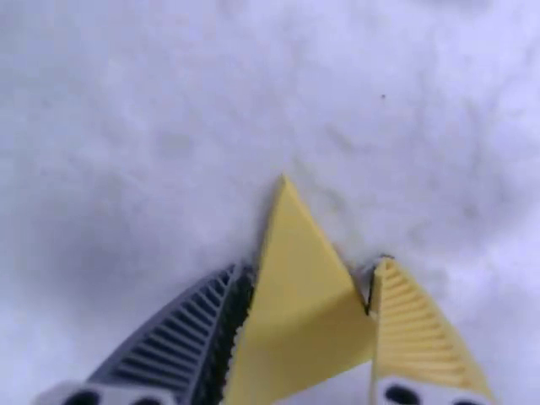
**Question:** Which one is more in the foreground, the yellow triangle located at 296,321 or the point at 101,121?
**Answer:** The nearer one is the point at 101,121.

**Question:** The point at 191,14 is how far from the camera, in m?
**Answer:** It's 0.081 meters away.

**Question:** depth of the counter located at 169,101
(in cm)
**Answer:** Estimated at 9.0 centimeters.

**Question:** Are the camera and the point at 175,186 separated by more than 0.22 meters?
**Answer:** No.

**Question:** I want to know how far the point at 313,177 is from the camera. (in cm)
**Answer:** The point at 313,177 sits about 9.8 centimeters away.

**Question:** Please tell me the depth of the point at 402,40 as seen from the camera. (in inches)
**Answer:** 3.2 inches from the camera.

